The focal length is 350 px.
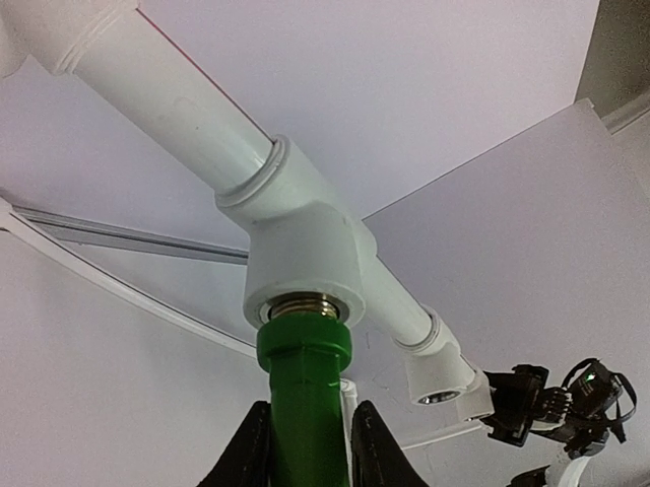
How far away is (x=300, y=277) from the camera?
3.58 inches

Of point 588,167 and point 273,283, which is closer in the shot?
point 273,283

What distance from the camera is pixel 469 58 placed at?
0.460 meters

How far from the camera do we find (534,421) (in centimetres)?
30.1

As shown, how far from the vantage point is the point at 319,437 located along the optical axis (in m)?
0.068

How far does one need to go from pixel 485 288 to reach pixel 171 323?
2.293 feet

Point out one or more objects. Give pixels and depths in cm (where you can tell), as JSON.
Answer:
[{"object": "green water faucet", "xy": [306, 396]}, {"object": "white tee fitting", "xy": [306, 264], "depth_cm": 9.5}]

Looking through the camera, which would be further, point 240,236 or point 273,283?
point 240,236

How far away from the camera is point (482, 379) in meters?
0.299

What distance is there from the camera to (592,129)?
26.75 inches

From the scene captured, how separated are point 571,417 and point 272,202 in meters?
0.469

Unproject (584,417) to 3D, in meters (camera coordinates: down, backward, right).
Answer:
(0.231, -0.309, 0.344)

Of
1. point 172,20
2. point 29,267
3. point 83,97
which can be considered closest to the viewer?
point 172,20

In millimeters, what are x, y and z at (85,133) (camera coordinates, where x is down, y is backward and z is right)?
(-122, -331, -269)

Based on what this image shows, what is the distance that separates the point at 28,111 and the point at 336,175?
0.535 m

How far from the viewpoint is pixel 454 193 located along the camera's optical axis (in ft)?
2.762

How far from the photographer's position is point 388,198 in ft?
2.840

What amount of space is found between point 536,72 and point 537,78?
1.05 inches
